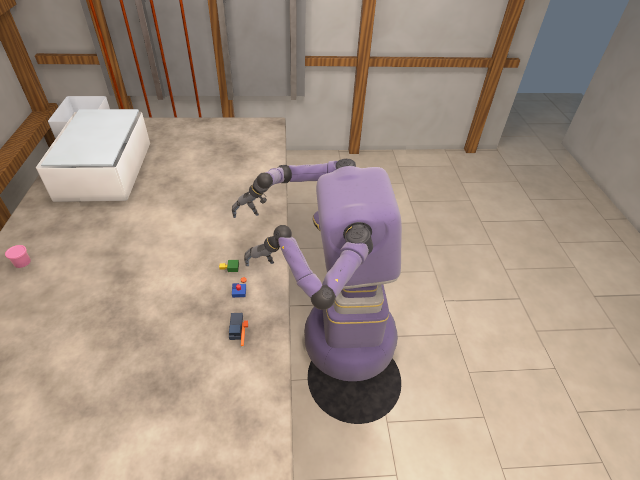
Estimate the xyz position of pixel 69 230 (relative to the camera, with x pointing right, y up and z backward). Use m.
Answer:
(-1.270, 0.048, -2.217)

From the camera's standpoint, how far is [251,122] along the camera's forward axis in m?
3.071

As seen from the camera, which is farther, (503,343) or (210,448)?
(503,343)

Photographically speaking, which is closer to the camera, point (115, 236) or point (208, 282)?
point (208, 282)

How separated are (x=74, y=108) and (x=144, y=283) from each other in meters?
1.764

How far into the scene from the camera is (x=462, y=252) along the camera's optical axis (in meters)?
3.409

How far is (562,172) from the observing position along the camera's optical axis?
4.264 metres

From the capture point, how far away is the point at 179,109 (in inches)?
157.69

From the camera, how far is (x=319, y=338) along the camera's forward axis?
100.91 inches

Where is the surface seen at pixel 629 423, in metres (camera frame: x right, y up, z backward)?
(1.743, -1.033, -2.462)

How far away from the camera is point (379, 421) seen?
242.0 centimetres

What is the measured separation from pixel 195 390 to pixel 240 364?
188mm

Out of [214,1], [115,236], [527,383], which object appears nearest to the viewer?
[115,236]

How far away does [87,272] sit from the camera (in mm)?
2020

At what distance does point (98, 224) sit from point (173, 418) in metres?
1.185

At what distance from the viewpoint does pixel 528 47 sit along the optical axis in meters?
3.827

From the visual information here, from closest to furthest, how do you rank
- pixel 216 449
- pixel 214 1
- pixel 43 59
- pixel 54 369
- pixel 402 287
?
pixel 216 449 < pixel 54 369 < pixel 402 287 < pixel 214 1 < pixel 43 59

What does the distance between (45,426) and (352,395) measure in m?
1.542

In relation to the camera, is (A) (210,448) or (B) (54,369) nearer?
(A) (210,448)

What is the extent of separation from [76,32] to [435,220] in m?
3.285

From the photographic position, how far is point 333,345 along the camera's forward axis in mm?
2504

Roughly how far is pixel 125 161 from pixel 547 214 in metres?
3.346

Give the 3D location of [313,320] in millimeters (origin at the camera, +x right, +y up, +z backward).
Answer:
(-39, -489, -2654)
